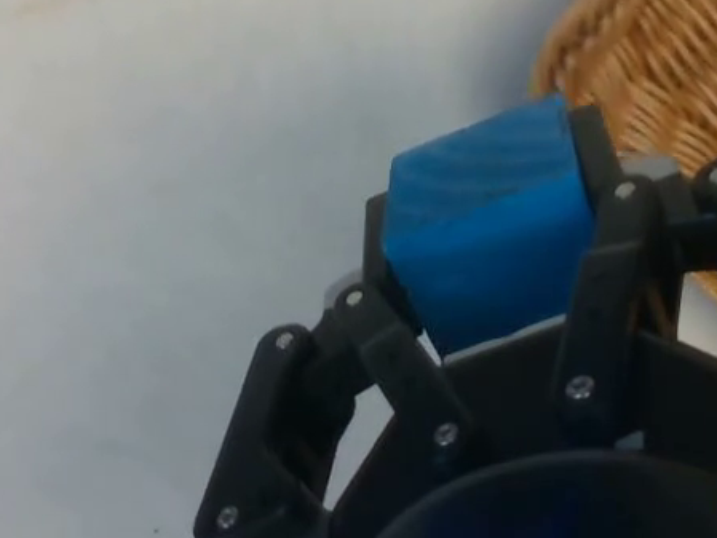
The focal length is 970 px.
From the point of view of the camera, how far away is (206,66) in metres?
0.38

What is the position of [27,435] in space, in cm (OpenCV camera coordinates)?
(-16.6, 8.4, 49.1)

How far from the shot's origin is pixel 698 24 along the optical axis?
0.36 metres

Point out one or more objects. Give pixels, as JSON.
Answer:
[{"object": "held cube", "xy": [489, 222]}]

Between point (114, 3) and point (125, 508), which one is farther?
point (125, 508)

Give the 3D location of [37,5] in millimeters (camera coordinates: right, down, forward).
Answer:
(-118, -97, 371)

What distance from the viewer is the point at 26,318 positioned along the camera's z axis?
17.73 inches

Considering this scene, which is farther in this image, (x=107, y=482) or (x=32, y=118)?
(x=107, y=482)

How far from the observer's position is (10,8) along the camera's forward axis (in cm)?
37.2

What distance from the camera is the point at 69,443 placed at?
0.49m

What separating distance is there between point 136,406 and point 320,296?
0.376 feet

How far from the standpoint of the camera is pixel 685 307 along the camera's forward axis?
1.452 feet

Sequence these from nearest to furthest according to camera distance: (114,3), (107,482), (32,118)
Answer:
(114,3) → (32,118) → (107,482)

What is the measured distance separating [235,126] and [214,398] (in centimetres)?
14.6

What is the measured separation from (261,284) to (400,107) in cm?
10.5

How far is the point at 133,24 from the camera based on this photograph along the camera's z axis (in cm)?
37.4

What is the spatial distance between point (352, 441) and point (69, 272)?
6.41 inches

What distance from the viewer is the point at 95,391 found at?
1.556 ft
